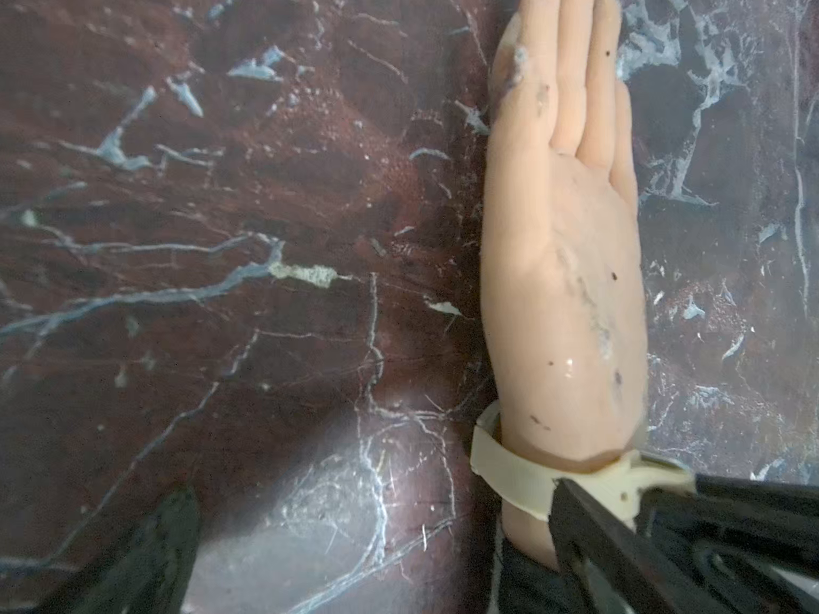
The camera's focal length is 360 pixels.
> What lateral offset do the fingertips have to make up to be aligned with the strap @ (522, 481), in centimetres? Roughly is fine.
5 cm to the right, roughly.
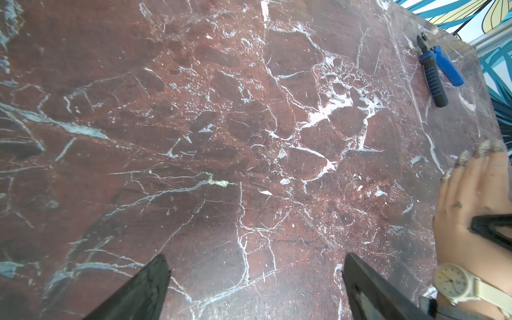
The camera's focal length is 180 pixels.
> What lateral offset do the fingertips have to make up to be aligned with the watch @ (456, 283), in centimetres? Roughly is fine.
23 cm to the right, roughly.
